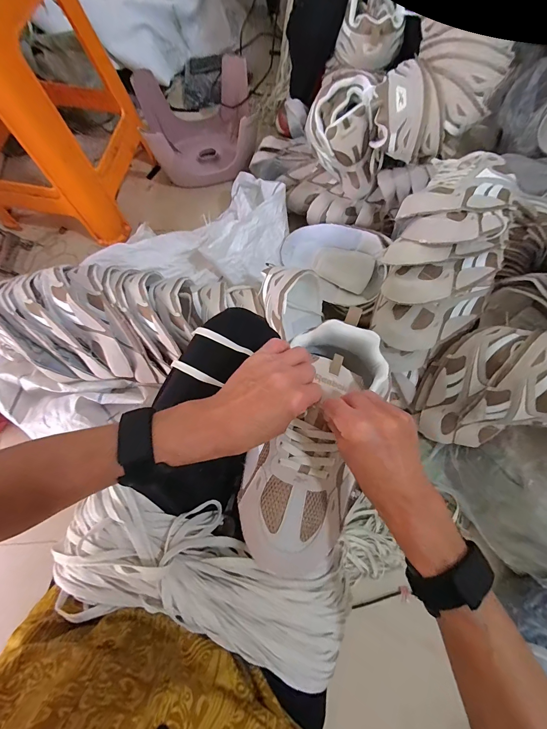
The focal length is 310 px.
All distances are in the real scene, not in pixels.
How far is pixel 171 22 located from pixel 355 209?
860 millimetres

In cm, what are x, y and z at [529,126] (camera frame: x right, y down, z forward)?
(65.6, -61.2, 80.3)

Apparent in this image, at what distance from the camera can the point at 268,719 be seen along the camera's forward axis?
0.260 metres

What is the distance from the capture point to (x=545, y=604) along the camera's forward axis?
539mm

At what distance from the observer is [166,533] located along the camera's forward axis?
308mm

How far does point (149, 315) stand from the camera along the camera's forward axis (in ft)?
1.847

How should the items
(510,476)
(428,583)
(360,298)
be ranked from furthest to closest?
(360,298) > (510,476) > (428,583)

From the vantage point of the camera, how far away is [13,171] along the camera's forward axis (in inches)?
35.80

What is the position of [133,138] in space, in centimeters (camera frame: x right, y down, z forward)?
(-37.0, -59.9, 82.9)

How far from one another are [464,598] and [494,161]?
0.649m

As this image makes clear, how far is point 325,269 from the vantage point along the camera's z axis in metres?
0.764

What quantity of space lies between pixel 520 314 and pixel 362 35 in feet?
2.027

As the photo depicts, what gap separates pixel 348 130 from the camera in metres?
0.605

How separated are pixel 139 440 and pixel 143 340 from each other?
395 millimetres

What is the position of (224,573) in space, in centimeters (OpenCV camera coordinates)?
(-4.9, 20.6, 30.9)

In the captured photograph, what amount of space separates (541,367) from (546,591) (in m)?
0.409

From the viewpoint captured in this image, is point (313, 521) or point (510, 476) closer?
point (313, 521)

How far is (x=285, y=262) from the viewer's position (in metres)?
0.770

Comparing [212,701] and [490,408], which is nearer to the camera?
[212,701]

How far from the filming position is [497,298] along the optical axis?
578mm

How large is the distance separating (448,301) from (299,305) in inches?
10.70

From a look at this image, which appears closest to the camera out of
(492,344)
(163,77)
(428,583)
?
(428,583)

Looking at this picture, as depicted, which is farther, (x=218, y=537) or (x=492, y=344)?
(x=492, y=344)
